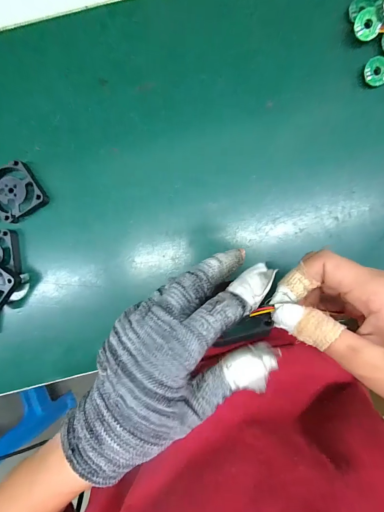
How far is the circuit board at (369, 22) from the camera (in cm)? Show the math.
Edges: (367, 7), (367, 41)
Real size ≈ 2.7 cm
Apparent size = 41 - 7 = 34 px
Focal length ≈ 280 px
Depth = focal length × real size / apparent size = 280 × 2.7 / 34 = 22.2 cm
